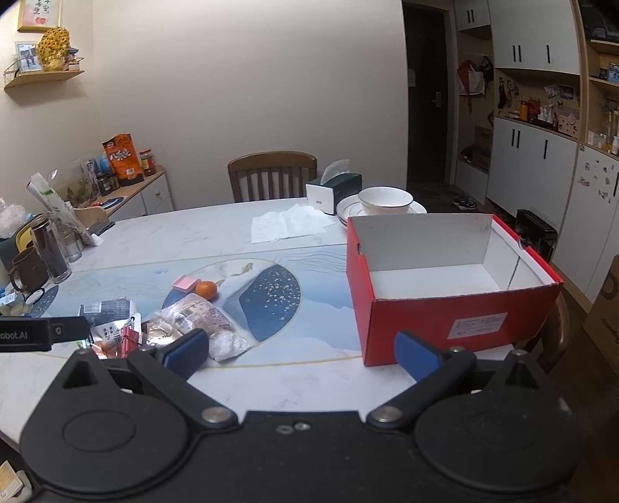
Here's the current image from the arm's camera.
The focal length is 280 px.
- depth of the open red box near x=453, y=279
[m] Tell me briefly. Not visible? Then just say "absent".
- The z-distance from the camera to the open red box near x=453, y=279 is 0.467 metres.
